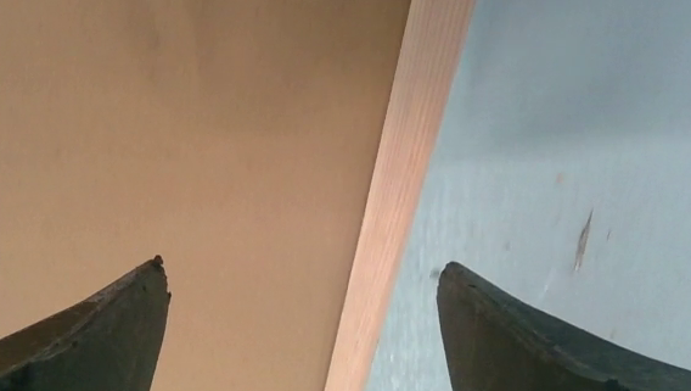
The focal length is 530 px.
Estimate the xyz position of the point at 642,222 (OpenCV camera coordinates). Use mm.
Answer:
(92, 8, 169)

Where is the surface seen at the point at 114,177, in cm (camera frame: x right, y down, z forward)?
(-8.8, -0.7, 19.5)

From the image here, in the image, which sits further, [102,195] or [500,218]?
[102,195]

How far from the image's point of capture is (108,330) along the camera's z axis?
9.8cm

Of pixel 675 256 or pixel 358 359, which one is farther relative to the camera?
pixel 358 359

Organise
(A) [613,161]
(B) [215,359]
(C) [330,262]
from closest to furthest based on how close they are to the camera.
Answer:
(A) [613,161]
(C) [330,262]
(B) [215,359]

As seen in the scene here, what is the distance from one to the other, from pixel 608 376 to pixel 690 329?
13.9cm

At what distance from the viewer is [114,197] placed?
20.0 centimetres

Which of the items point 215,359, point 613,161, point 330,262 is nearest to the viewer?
point 613,161

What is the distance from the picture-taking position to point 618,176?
0.163 metres

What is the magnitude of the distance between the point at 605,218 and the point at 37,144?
0.203m

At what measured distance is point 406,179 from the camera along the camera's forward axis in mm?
161

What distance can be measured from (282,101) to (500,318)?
0.314 feet

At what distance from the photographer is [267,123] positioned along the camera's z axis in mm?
170

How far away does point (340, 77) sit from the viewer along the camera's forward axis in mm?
157

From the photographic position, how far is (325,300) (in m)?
0.206

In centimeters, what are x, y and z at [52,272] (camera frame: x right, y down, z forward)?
(-13.4, 3.5, 22.9)

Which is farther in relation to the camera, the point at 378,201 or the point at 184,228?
the point at 184,228

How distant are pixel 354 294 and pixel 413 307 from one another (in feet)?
0.090

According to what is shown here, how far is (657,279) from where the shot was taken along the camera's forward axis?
0.583 feet

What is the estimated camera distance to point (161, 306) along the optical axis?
13.5 cm

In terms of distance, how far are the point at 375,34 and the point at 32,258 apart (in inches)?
7.28

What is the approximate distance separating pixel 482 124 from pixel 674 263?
7.8cm
